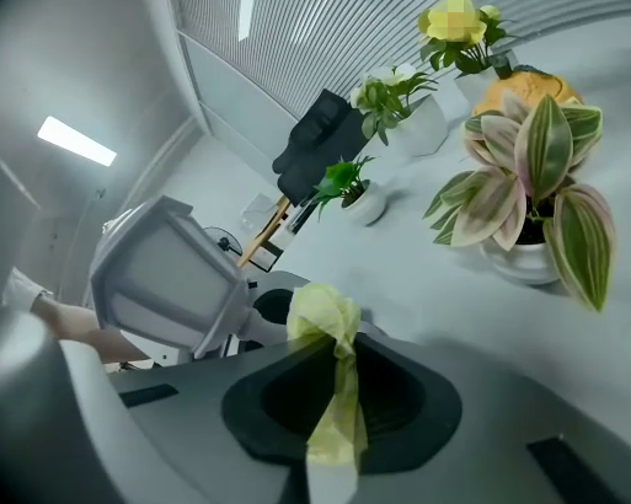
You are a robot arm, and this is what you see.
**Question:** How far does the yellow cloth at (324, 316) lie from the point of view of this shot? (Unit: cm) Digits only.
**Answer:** 10.4

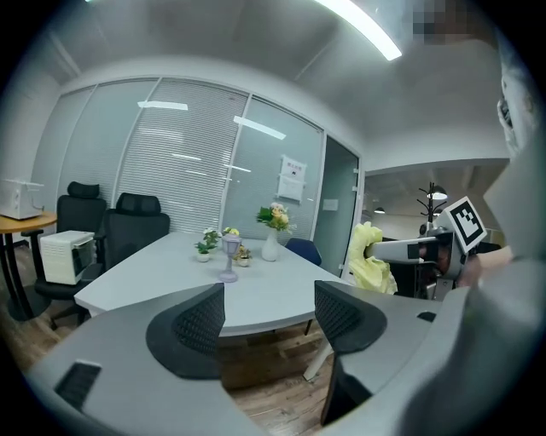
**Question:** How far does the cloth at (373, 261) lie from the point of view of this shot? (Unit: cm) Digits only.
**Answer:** 15.0

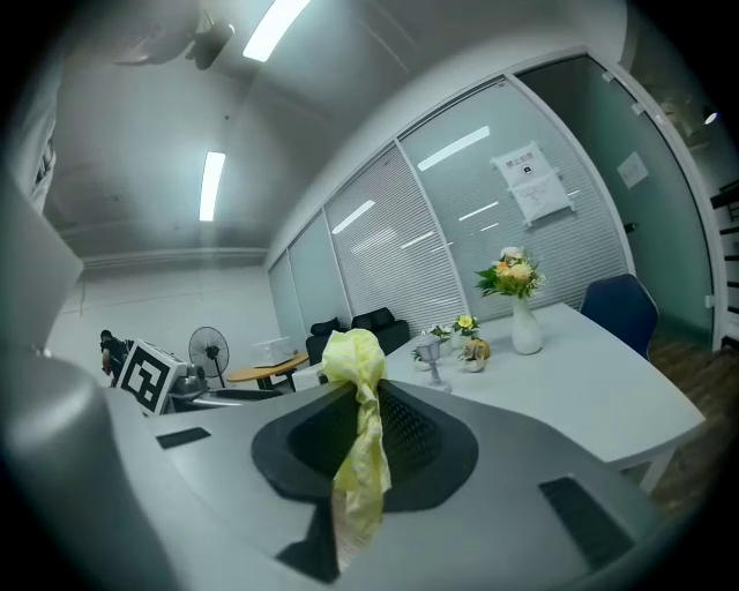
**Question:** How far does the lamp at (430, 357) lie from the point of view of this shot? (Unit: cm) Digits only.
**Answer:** 45.1

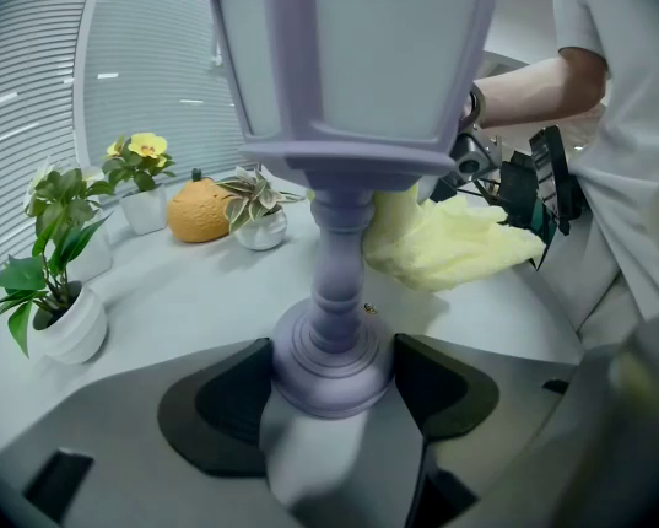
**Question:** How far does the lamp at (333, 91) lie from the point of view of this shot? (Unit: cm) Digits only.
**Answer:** 2.7

